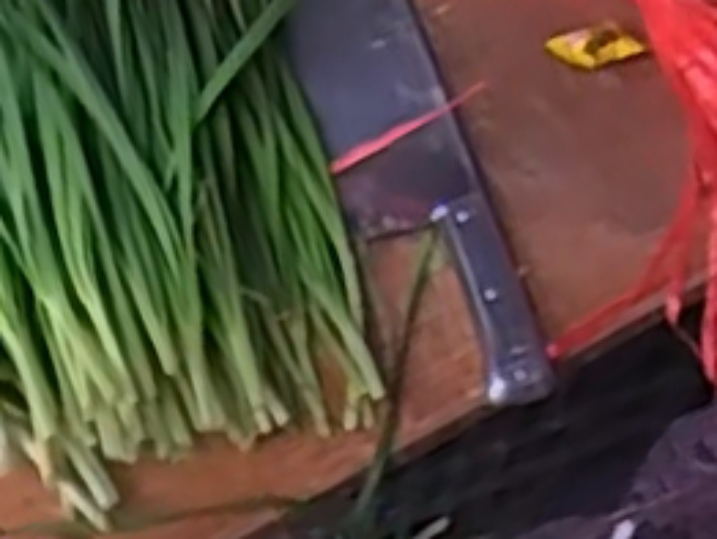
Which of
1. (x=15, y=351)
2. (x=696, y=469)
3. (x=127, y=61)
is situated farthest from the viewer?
(x=127, y=61)

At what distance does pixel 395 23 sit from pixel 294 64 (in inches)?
2.47

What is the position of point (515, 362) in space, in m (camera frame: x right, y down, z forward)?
(0.070, 0.041, 0.683)

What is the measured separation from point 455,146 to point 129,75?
0.163m

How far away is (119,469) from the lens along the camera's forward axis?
65.4 cm

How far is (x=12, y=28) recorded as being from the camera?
2.334 feet

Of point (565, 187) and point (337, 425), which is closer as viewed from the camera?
point (337, 425)

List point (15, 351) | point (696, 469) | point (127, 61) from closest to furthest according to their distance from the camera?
point (696, 469)
point (15, 351)
point (127, 61)

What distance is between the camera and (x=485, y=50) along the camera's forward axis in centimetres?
81.2

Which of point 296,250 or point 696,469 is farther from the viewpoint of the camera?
point 296,250

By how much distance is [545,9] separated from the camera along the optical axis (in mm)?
829

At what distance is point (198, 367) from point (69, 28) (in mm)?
187

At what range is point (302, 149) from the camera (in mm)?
745

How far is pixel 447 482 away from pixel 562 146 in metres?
0.211

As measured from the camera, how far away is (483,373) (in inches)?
27.24

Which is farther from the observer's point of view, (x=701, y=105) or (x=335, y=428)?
(x=701, y=105)

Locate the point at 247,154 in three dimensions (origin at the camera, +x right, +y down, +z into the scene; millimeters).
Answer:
(-53, -54, 734)

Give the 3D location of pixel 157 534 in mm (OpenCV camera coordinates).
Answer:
(-86, 113, 653)

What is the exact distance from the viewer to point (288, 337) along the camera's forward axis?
69.3 cm

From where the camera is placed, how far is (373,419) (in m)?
0.679

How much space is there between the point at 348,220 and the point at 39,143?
0.152 metres

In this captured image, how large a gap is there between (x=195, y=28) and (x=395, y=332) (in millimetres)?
180

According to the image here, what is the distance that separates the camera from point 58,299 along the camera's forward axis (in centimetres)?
64.6
